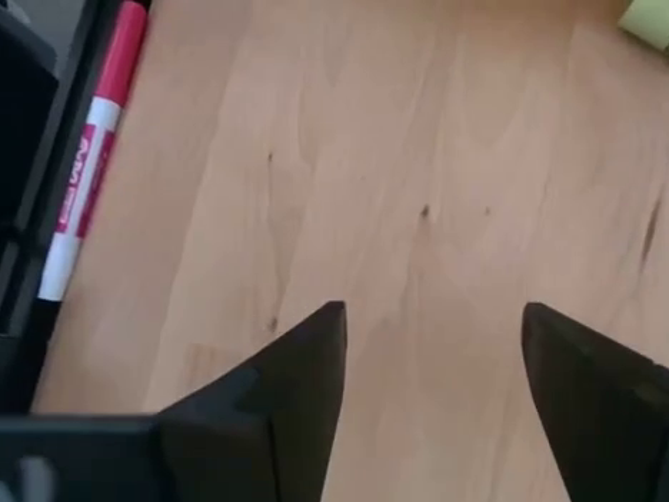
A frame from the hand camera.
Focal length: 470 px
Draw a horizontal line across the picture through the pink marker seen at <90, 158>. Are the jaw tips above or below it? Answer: Below
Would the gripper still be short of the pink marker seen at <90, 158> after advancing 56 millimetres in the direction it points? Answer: Yes
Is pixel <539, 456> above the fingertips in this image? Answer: No
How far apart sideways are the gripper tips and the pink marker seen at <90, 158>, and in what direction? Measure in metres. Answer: 0.140 metres to the left
